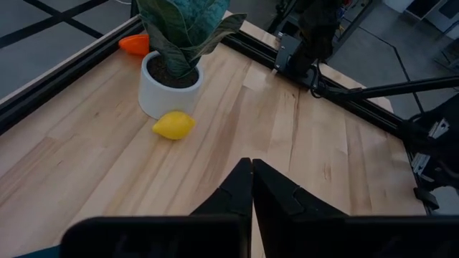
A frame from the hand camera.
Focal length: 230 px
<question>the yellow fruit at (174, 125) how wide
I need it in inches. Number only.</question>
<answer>2</answer>
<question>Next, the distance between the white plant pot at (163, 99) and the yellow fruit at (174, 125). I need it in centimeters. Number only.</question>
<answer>4</answer>
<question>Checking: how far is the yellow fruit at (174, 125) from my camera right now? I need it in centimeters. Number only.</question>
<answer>35</answer>
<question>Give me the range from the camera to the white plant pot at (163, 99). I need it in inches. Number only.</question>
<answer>14</answer>
